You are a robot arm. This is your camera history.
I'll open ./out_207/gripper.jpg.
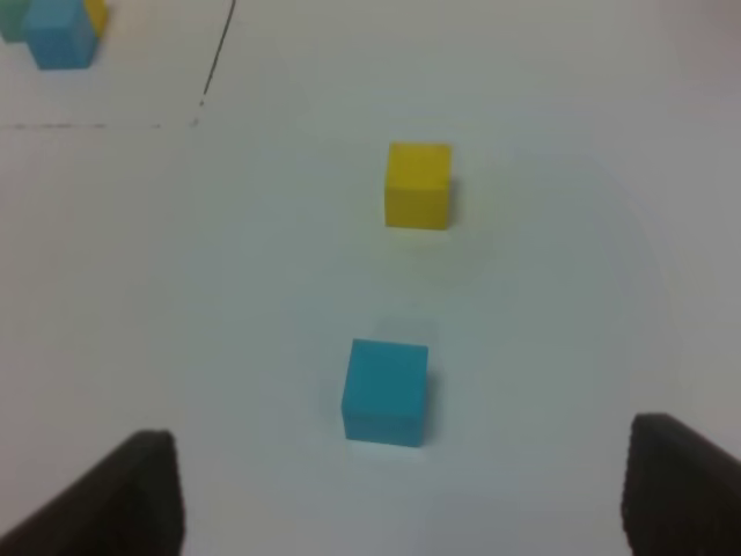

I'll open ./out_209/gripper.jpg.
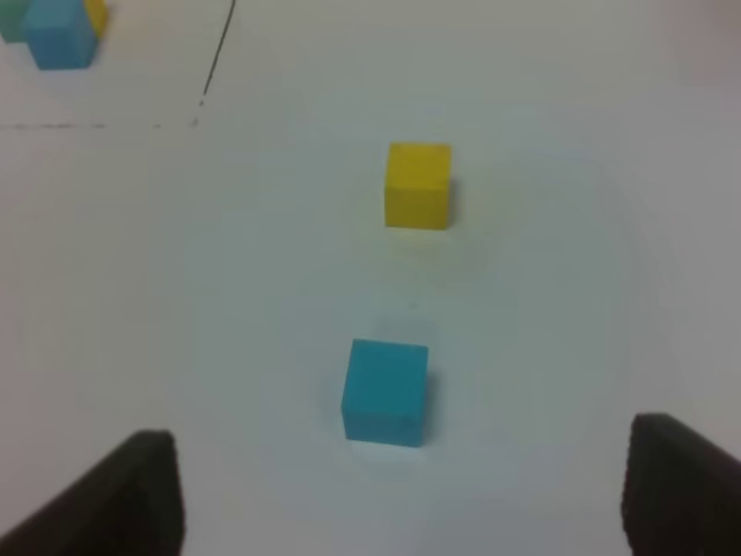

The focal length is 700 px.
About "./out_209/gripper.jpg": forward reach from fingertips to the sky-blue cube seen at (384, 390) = 20 cm
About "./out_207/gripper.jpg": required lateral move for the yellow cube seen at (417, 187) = right
